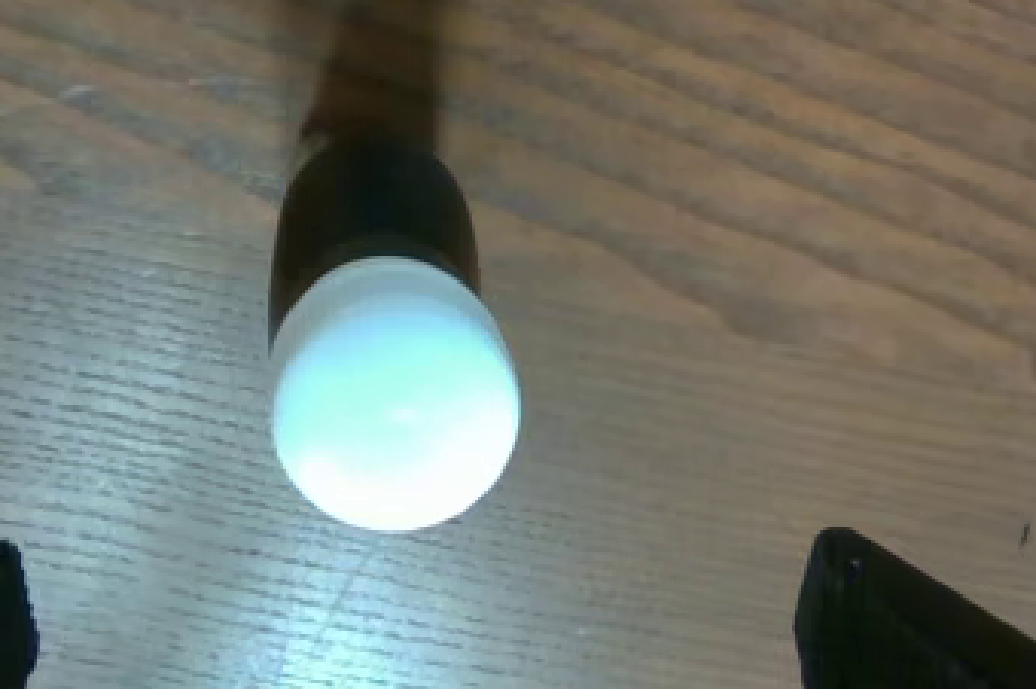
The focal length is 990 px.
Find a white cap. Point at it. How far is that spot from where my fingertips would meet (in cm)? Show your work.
Where the fingertips would meet: at (377, 585), depth ≈ 9.5 cm
White cap: at (394, 364), depth ≈ 11.3 cm
Ahead = object depth - fingertip depth = 11.3 - 9.5 = 1.8 cm
Right of the fingertips ≈ 0.2 cm
Down from the fingertips ≈ -1.9 cm
Distance = √(ahead² + right² + down²) = √(1.8² + 0.2² + (-1.9)²) = 2.6 cm
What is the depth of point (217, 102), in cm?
21.8
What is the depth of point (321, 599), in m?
0.24
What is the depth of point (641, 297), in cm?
23.3
